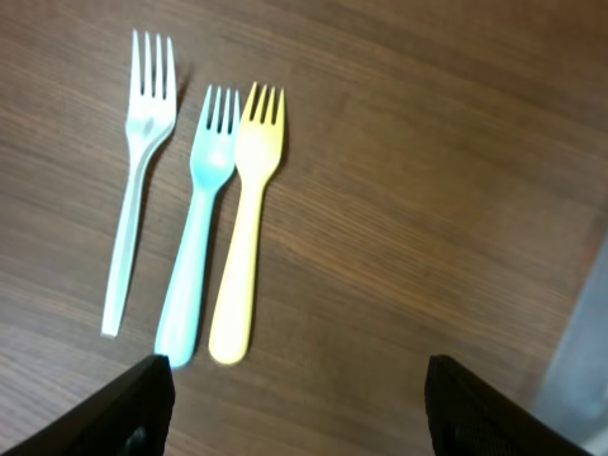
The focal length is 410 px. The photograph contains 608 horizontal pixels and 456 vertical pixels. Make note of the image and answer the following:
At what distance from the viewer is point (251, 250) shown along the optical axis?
23.7cm

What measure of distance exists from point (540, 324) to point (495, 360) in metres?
0.03

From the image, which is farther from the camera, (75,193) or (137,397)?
(75,193)

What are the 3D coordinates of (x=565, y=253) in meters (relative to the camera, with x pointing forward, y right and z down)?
(0.244, 0.156, 0.016)

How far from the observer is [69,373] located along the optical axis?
0.24 meters

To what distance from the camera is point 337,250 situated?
9.47 inches

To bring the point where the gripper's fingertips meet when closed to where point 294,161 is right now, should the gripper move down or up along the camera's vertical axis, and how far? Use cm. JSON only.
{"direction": "up", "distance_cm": 7.2}

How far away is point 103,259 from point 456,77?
231 mm

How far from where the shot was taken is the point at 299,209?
0.785 ft

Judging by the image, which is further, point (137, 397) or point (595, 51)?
point (595, 51)

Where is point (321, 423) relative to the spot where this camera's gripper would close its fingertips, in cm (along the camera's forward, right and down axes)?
(14.9, 1.1, 8.3)

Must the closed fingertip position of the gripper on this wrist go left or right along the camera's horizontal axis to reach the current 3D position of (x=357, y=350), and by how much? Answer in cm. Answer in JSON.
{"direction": "right", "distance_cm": 3.3}

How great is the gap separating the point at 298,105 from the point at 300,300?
0.11 meters

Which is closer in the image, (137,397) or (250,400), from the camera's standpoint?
(137,397)

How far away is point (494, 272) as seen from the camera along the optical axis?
0.799 feet

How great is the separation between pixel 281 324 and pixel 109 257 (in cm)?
10.7

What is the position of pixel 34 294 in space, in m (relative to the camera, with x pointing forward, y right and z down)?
(0.237, -0.157, 0.039)

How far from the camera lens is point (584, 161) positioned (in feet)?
0.80

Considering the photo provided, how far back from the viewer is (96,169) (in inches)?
9.26

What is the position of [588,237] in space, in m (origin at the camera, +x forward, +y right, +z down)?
(0.244, 0.170, 0.006)

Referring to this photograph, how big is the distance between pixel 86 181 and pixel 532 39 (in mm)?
272

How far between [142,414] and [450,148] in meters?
0.22

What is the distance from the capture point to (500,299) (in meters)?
0.24

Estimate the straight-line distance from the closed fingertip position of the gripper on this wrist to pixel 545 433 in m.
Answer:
0.05

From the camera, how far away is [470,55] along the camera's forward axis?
0.24 meters
